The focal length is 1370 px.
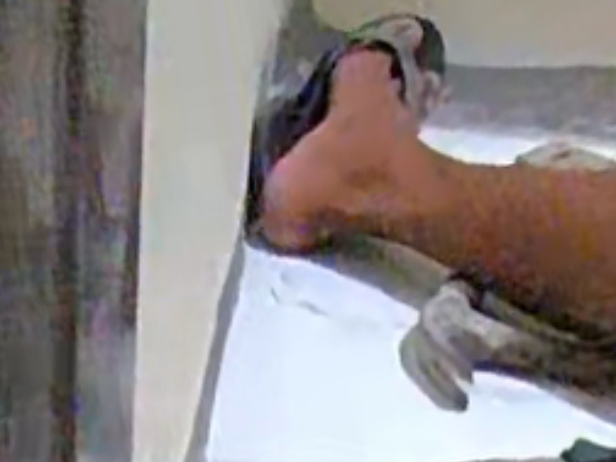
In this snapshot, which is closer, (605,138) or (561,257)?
(561,257)

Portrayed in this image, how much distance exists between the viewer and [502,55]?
3.937 ft

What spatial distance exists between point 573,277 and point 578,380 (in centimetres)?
6.3

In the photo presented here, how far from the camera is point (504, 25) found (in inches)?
46.45

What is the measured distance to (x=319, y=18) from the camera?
1086mm

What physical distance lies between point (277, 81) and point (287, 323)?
1.155 ft

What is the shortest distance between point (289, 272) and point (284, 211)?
1.97 inches

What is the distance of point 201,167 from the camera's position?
115.8cm

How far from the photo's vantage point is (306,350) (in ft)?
2.664

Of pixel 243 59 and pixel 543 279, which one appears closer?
pixel 543 279

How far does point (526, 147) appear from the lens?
1.139 meters

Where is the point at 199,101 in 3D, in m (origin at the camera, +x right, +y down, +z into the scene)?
(-0.088, -0.105, 1.104)

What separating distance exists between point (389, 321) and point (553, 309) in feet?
0.325

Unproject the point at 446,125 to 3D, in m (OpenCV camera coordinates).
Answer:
(0.112, -0.085, 1.113)

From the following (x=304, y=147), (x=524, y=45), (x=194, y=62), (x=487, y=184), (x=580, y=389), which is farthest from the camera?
(x=524, y=45)

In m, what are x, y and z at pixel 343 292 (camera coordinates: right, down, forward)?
(0.022, 0.038, 0.857)

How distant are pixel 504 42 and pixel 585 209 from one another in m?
0.408

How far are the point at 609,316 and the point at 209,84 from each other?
1.388 ft

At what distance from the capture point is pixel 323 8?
1.080 m

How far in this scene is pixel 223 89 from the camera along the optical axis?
1.102m

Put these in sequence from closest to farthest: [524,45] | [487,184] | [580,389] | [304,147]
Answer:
[580,389], [487,184], [304,147], [524,45]

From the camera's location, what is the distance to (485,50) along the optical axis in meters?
1.187

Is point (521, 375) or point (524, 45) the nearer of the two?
point (521, 375)
